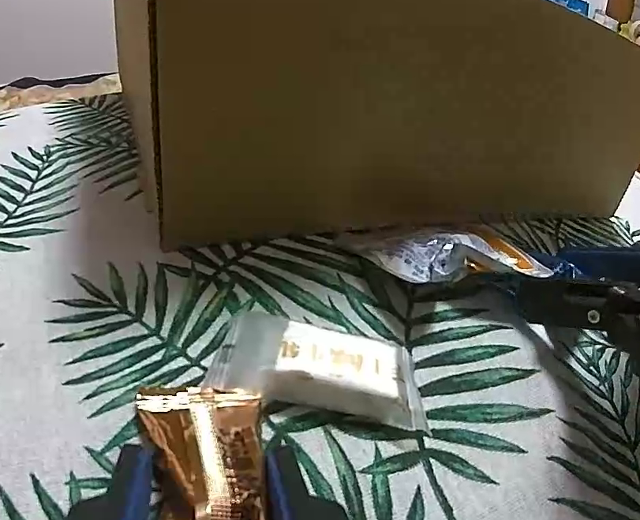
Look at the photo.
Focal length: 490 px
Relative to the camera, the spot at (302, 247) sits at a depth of 205 millimeters.
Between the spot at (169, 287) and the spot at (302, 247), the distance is 60 millimeters.
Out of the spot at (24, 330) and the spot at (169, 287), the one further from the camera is the spot at (169, 287).
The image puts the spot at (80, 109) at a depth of 293 millimeters.
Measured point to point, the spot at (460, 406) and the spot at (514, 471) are 30 millimeters apart.
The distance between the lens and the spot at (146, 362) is 144 millimeters.
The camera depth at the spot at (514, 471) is 140 millimeters.
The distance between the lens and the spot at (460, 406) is 156 millimeters.
